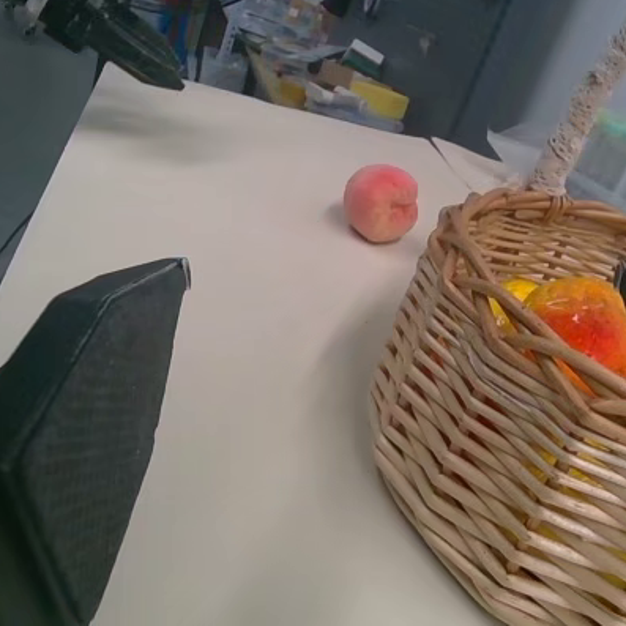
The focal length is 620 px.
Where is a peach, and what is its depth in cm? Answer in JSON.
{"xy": [379, 196], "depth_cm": 43.7}
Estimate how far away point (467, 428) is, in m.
0.20
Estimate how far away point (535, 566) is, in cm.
19.2
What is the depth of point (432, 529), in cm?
21.7
